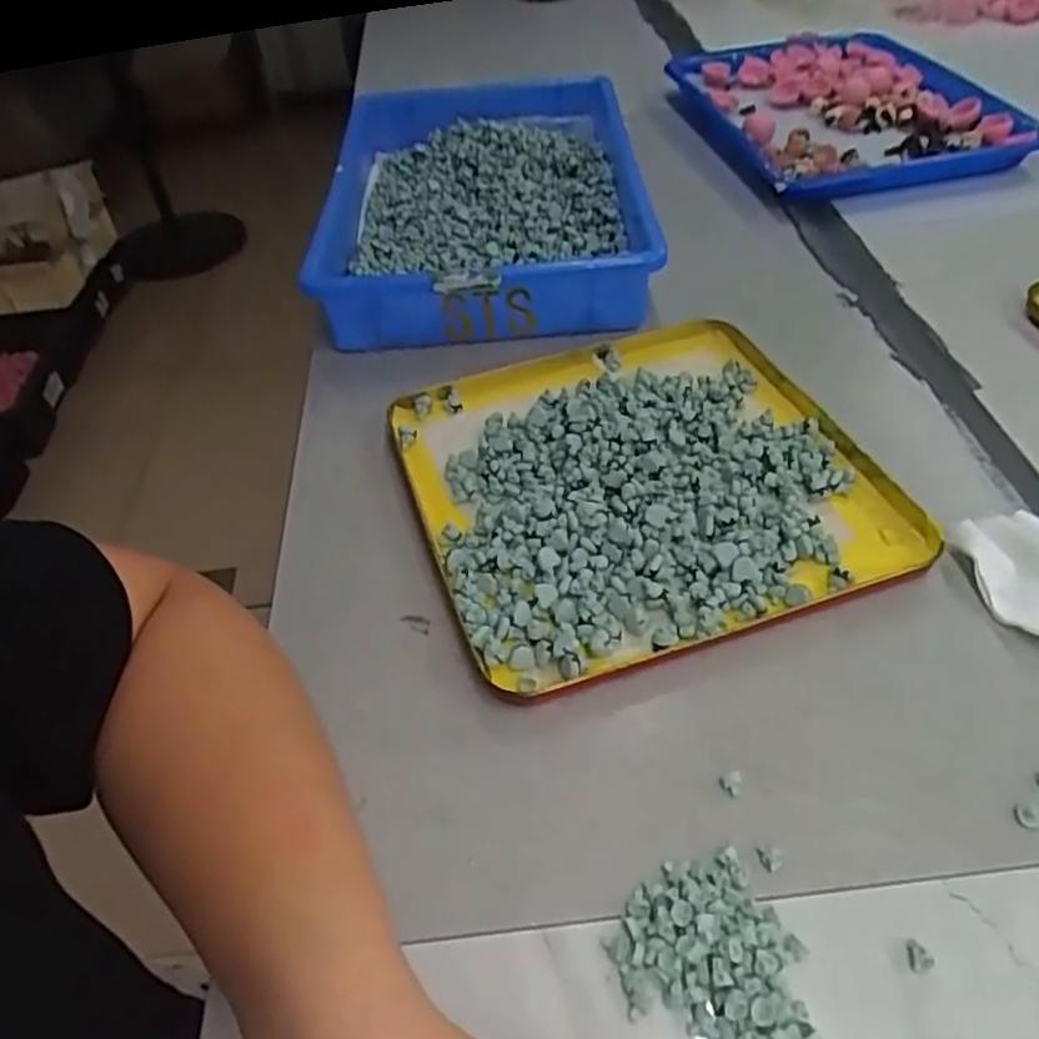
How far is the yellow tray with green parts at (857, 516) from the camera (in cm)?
47.0
